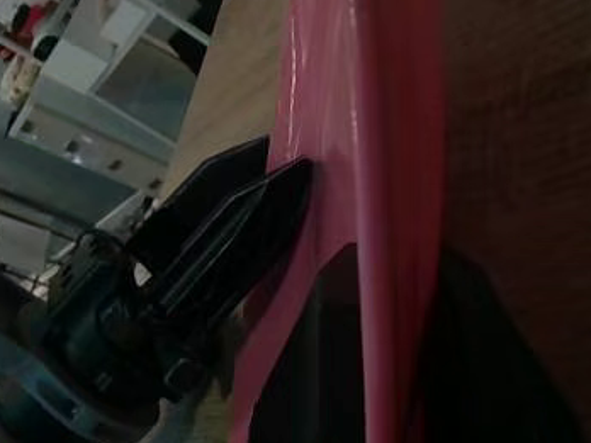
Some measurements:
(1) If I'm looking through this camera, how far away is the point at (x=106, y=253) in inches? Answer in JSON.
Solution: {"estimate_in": 9.4}
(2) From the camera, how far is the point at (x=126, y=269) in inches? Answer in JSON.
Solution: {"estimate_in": 9.3}
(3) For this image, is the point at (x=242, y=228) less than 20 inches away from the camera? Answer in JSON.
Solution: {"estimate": true}
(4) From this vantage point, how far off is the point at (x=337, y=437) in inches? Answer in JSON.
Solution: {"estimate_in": 2.6}
